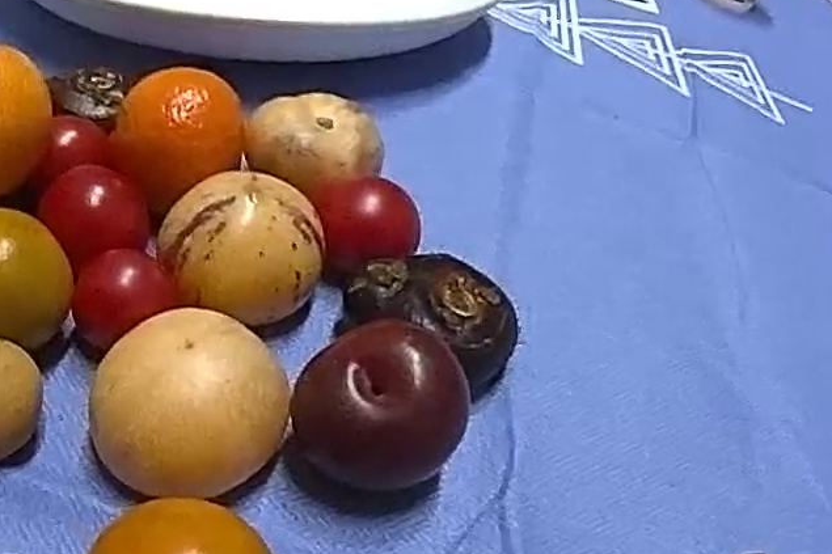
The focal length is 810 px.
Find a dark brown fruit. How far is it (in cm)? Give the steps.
Position in the image: (433, 291)
Opposite edges: (364, 267), (511, 352)
Span in pixels = √((511 − 364)² + (352 − 267)²) = 170 px
Real span ≈ 4.5 cm
Depth = focal length × real span ÷ span in pixels = 810 × 4.5 ÷ 170 = 21.4 cm
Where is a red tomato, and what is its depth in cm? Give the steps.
Position in the image: (127, 286)
Opposite edges: (75, 319), (163, 264)
Span in pixels = √((163 − 75)² + (319 − 264)²) = 104 px
Real span ≈ 2.6 cm
Depth = focal length × real span ÷ span in pixels = 810 × 2.6 ÷ 104 = 20.2 cm
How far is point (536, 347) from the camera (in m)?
0.23
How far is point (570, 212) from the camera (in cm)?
28.7
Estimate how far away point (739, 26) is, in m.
0.49
